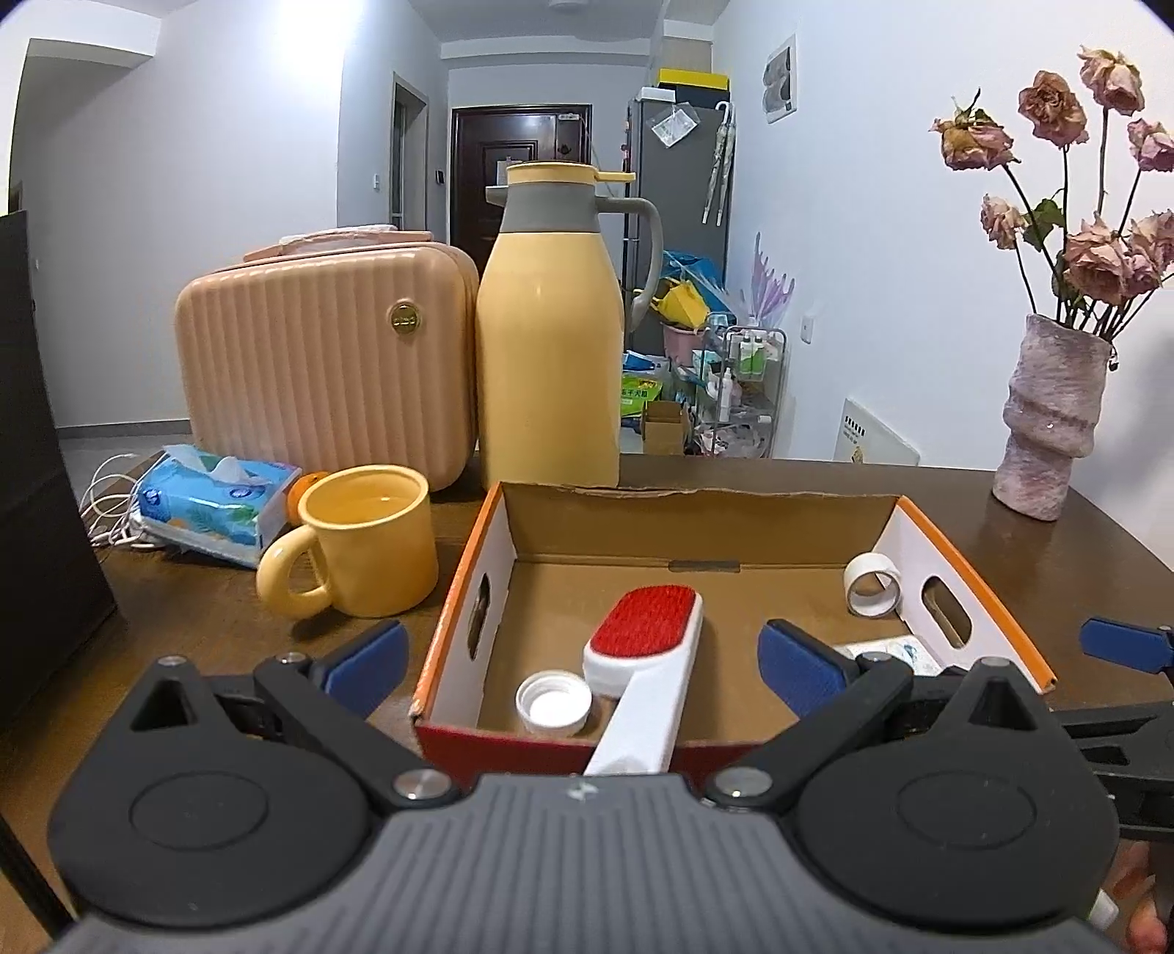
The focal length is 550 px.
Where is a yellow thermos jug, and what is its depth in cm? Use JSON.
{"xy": [548, 303], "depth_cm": 44.2}
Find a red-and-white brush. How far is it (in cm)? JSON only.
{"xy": [637, 660], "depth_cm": 24.8}
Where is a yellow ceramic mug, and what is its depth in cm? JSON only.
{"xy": [365, 531], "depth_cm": 33.1}
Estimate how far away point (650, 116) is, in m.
2.441
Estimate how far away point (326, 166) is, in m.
2.106
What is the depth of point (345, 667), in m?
0.106
